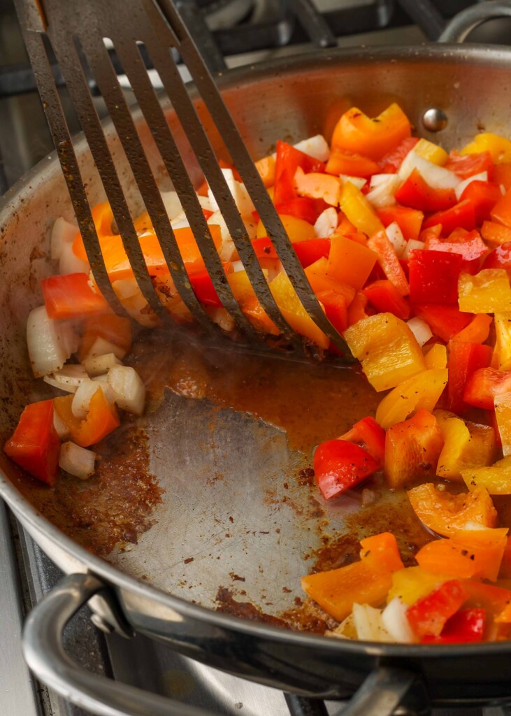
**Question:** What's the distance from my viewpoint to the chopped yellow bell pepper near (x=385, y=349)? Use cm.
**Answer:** 37.1 cm.

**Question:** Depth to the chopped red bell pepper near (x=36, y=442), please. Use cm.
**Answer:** 34.7 cm.

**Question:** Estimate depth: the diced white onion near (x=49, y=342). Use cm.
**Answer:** 37.6 cm.

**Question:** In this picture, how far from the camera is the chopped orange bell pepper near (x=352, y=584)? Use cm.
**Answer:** 32.0 cm.

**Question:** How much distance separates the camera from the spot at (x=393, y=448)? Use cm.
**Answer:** 34.9 cm.

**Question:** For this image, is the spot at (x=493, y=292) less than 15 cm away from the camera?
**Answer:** No.

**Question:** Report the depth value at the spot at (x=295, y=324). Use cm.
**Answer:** 37.8 cm.

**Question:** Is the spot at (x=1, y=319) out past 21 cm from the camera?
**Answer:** Yes.

